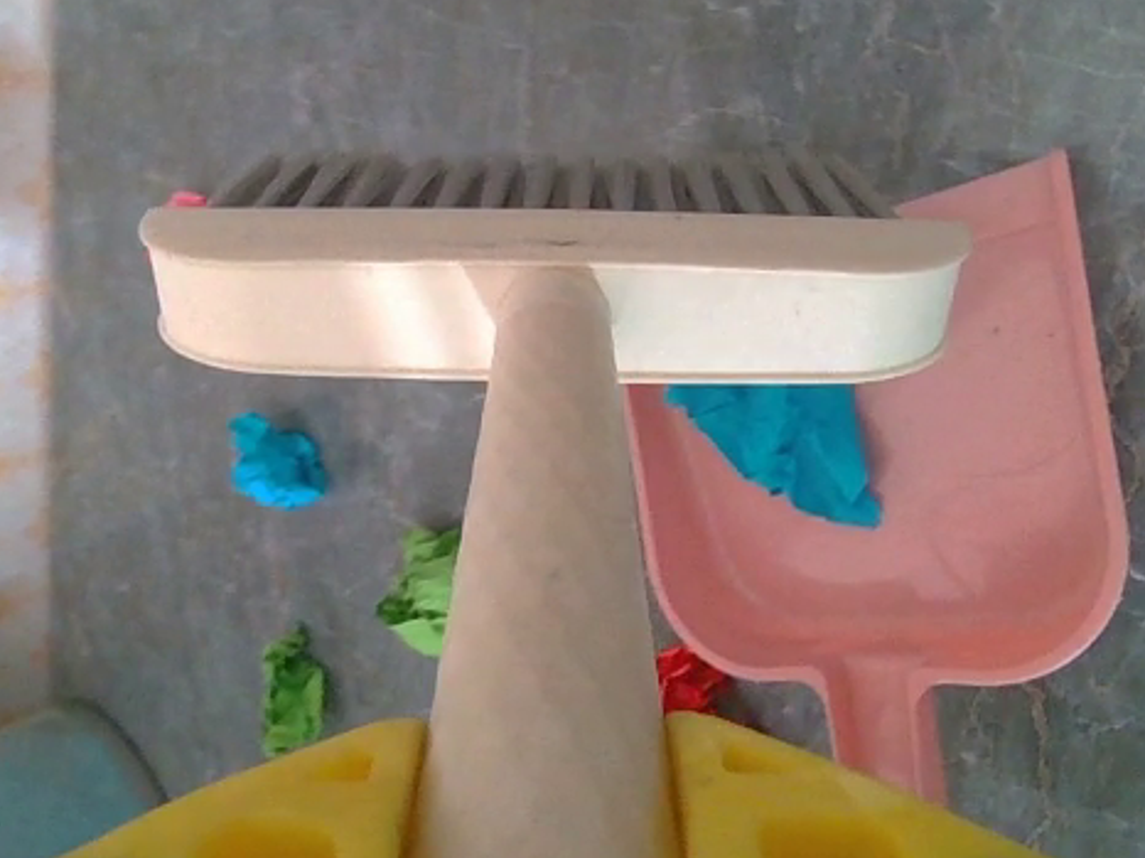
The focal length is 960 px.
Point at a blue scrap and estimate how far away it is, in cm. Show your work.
Pixel: (276, 473)
Edges: (237, 460), (320, 460)
Span in pixels = 320 - 237 = 83 px
Actual span ≈ 4.0 cm
Distance = focal length * actual span / span in pixels = 960 * 4.0 / 83 = 46.3 cm
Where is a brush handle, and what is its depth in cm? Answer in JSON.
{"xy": [544, 780], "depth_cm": 7.6}
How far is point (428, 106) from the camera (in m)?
0.36
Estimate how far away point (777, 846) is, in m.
0.07
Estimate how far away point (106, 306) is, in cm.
56.7
